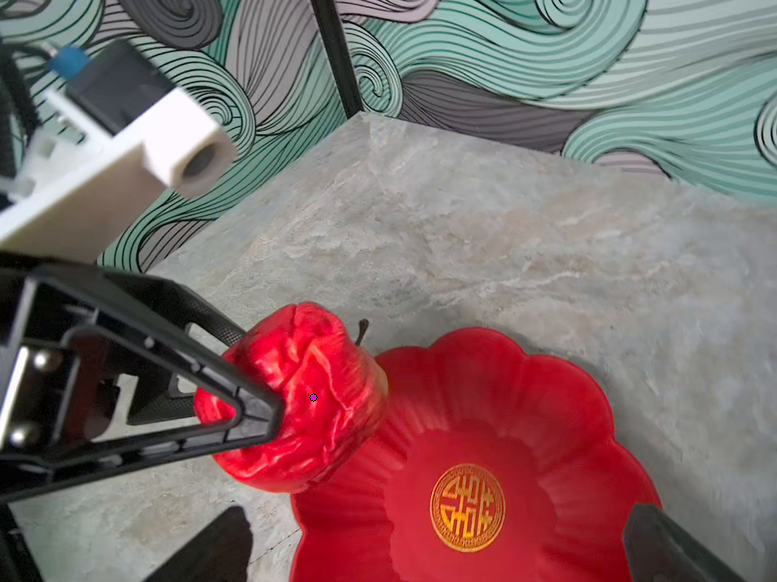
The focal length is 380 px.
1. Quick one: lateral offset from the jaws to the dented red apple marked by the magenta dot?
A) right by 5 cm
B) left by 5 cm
B)
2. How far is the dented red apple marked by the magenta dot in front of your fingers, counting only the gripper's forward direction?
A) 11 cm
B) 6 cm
B)
